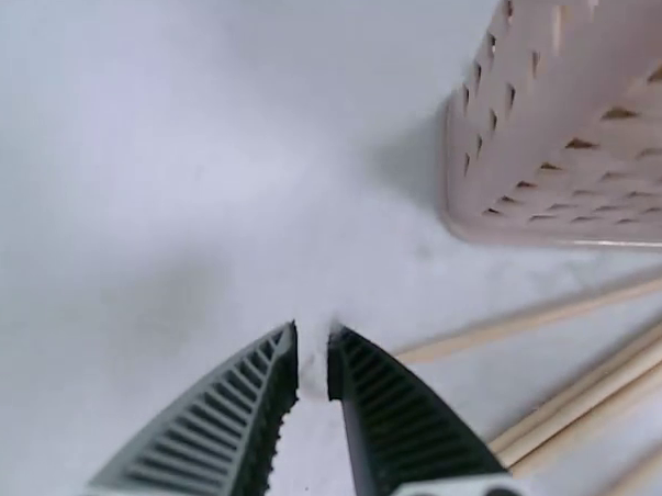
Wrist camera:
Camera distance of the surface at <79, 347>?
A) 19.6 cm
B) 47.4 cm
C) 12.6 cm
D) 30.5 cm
A

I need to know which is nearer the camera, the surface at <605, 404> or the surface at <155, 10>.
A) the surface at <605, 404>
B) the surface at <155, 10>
A

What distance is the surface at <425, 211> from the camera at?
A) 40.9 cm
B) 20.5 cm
B

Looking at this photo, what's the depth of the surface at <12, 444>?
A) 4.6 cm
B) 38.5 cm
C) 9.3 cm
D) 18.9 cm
D

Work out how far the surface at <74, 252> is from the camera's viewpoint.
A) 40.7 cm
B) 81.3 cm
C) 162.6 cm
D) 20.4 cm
D

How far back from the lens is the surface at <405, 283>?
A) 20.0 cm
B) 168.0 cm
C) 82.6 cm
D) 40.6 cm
A

